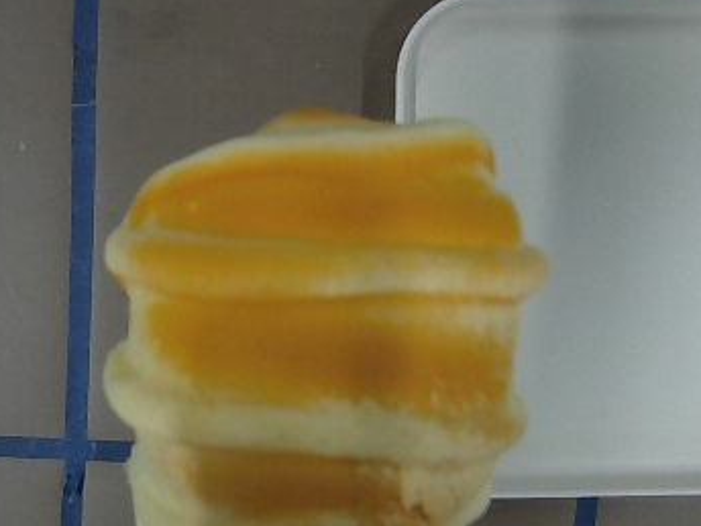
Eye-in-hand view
- depth of the spot at pixel <587, 425>: 44.7 cm
- depth of the spot at pixel <166, 449>: 14.9 cm
- depth of the spot at pixel <3, 431>: 41.2 cm
- depth of the spot at pixel <78, 266>: 40.3 cm
- depth of the spot at pixel <151, 237>: 15.3 cm
- depth of the spot at pixel <583, 215>: 42.8 cm
- 3D distance between the spot at pixel <166, 449> and the spot at pixel <78, 266>: 27.1 cm
- the spot at pixel <398, 227> camera distance: 15.0 cm
